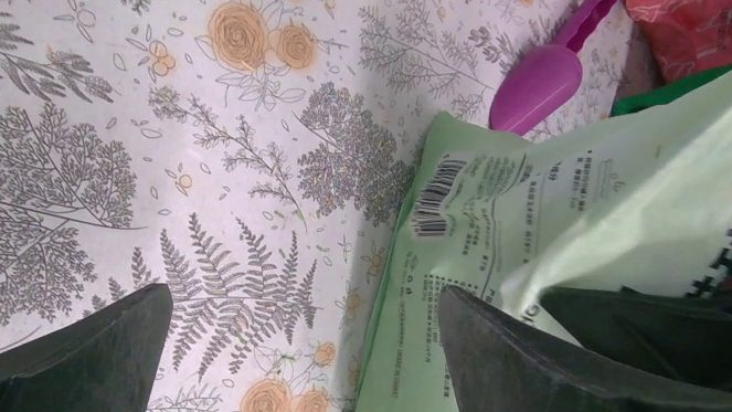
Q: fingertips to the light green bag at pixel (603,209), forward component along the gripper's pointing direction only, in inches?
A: The approach depth from the fingertips to the light green bag at pixel (603,209) is about 3.1 inches.
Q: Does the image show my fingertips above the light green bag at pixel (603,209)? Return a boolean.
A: False.
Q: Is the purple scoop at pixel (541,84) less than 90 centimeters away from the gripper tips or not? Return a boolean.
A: True
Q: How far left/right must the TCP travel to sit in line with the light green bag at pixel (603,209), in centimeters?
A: Taken left-right from the claw, the light green bag at pixel (603,209) is located 14.7 centimeters to the right.
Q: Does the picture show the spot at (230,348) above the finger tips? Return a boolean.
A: False.
